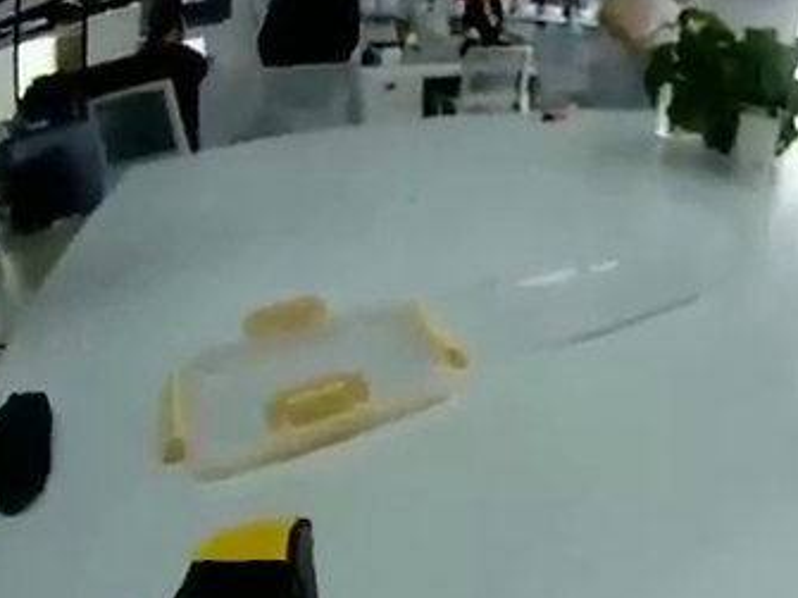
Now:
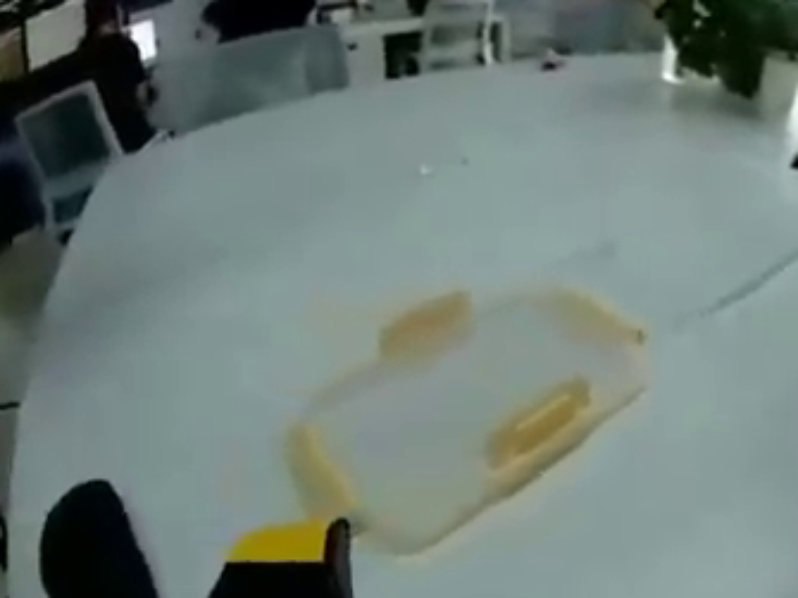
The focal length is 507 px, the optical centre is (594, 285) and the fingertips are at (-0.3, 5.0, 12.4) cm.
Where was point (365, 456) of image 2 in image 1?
[207, 411]
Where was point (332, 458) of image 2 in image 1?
[180, 409]
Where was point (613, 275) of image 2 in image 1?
[482, 303]
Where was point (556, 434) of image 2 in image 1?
[334, 417]
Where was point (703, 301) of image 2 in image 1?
[557, 334]
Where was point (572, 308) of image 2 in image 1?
[411, 324]
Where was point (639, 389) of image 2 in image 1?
[436, 399]
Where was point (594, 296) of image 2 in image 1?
[427, 316]
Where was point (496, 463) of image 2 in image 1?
[273, 427]
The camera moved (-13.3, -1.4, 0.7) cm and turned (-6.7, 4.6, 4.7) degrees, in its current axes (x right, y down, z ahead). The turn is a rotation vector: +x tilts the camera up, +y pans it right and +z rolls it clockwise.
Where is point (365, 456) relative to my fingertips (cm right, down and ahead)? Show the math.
Same point in image 1: (207, 411)
Lens distortion: too large to triangulate
Depth ≈ 21.6 cm
Right of the camera ≈ -11.0 cm
Down from the camera ≈ 8.2 cm
Offset = (right, down, depth) − fingertips = (-11.0, 8.2, 21.6) − (-0.3, 5.0, 12.4) = (-10.7, 3.2, 9.2) cm
Between the fingers? no
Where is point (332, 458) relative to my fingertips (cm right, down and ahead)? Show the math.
Same point in image 1: (180, 409)
Lens distortion: too large to triangulate
Depth ≈ 21.2 cm
Right of the camera ≈ -12.7 cm
Down from the camera ≈ 8.4 cm
Offset = (right, down, depth) − fingertips = (-12.7, 8.4, 21.2) − (-0.3, 5.0, 12.4) = (-12.4, 3.4, 8.8) cm
Between the fingers? no
